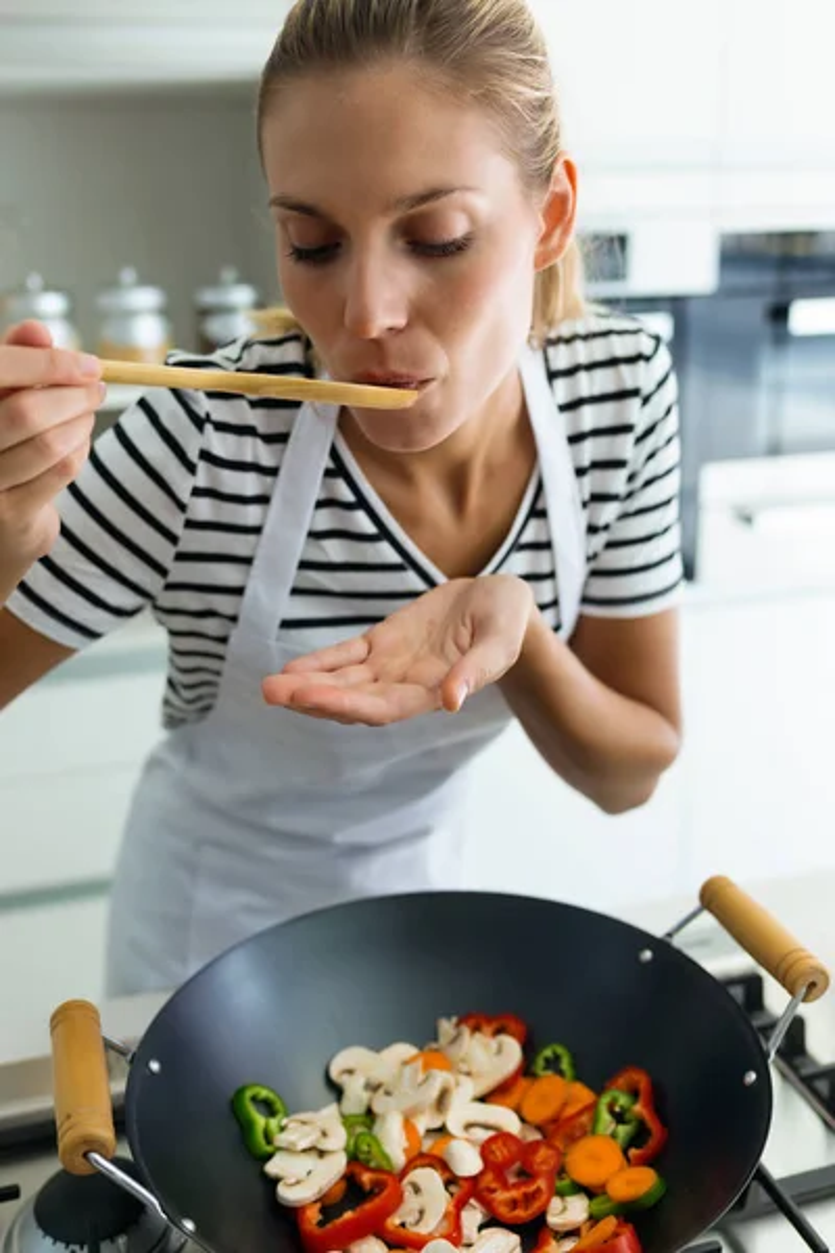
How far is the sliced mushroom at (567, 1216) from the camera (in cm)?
63.5
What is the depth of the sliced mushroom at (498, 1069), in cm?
73.5
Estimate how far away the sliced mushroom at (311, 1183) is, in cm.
65.0
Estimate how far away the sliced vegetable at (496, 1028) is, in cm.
77.1
